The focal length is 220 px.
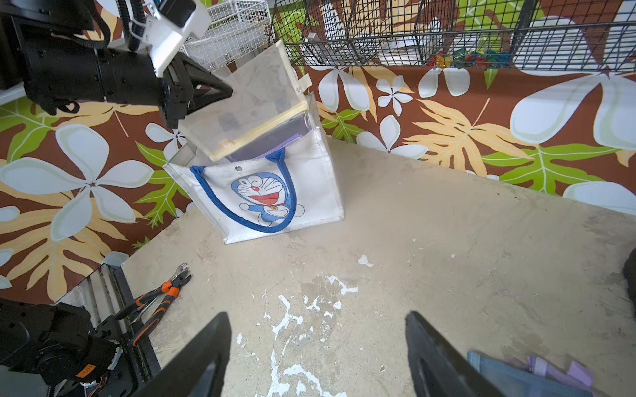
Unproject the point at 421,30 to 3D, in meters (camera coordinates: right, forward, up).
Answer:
(0.209, 0.442, 0.309)

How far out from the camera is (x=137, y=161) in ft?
2.054

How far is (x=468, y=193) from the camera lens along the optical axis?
0.505m

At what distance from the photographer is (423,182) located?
0.559 meters

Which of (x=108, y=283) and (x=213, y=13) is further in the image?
(x=213, y=13)

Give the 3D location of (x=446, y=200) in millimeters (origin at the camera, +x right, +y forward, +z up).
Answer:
(295, 507, -5)

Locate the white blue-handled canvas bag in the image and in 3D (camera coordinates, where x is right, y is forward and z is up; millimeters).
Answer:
(319, 185), at (7, 475, 25)

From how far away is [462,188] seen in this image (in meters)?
0.518

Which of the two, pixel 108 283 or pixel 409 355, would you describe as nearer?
pixel 409 355

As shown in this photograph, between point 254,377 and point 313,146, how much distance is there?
1.244 feet

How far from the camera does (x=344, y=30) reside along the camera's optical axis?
0.542 m

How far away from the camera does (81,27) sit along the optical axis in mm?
224

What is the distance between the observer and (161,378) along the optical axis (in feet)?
0.201

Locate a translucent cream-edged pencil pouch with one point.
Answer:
(254, 100)

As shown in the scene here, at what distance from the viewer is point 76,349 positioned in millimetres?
364

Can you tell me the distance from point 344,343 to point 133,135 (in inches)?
27.60

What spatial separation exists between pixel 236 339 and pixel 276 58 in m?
0.464

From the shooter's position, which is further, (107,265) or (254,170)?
(107,265)

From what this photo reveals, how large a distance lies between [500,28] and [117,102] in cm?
56.8
